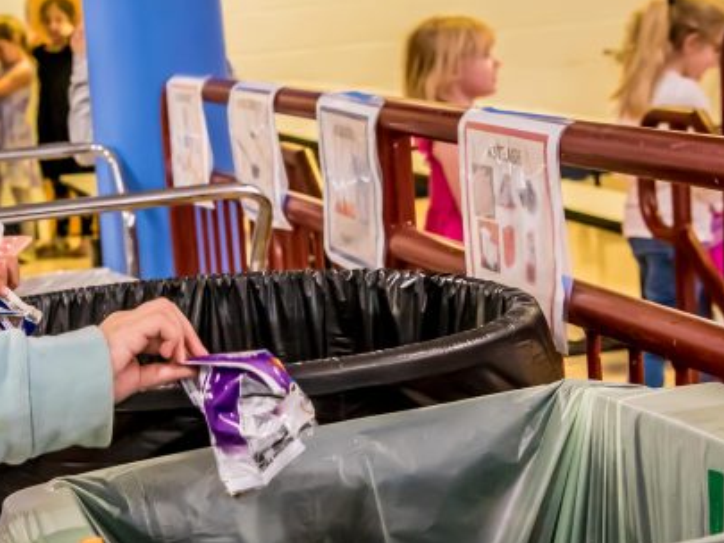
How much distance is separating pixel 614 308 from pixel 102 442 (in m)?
0.70

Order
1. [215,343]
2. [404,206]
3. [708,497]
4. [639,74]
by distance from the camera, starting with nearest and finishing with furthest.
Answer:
[708,497]
[215,343]
[404,206]
[639,74]

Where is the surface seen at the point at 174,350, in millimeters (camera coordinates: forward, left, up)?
(1238, 137, -58)

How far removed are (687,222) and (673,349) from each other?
1.91 meters

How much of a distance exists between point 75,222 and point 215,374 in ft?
25.6

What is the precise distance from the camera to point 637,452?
4.17ft

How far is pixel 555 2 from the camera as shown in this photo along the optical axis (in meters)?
9.75

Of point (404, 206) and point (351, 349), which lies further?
point (404, 206)

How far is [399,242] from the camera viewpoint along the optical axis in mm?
2314

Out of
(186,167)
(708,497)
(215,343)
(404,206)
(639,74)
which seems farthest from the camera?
(639,74)

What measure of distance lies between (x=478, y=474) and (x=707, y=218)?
10.2ft

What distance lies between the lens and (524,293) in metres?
1.56

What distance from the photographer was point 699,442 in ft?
3.97

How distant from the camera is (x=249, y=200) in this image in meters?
2.84

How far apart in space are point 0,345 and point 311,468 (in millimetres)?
256

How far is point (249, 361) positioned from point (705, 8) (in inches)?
150

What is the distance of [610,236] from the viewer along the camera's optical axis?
6.24m

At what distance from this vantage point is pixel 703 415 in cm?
125

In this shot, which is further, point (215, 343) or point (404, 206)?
point (404, 206)

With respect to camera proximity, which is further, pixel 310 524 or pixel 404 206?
pixel 404 206

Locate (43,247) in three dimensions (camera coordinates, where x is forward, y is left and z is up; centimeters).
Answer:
(875, 165, 13)

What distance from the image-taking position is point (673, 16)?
483 cm

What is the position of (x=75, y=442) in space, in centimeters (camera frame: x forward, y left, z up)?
(116, 20, -12)
